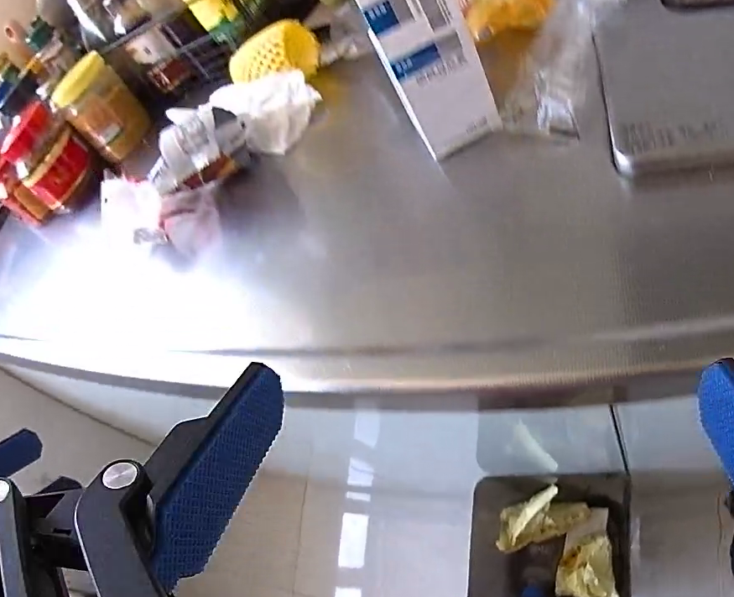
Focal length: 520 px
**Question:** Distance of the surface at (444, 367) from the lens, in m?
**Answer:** It's 0.227 metres away.

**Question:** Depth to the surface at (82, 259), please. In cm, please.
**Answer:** Estimated at 45.1 centimetres.

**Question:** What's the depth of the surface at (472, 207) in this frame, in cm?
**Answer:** 26.0 centimetres from the camera.

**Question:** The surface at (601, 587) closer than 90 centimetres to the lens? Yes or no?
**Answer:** Yes.

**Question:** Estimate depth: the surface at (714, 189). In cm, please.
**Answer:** The camera is 19.7 centimetres from the surface at (714, 189).

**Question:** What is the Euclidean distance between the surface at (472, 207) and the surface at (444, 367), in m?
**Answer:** Best guess: 0.087 metres.

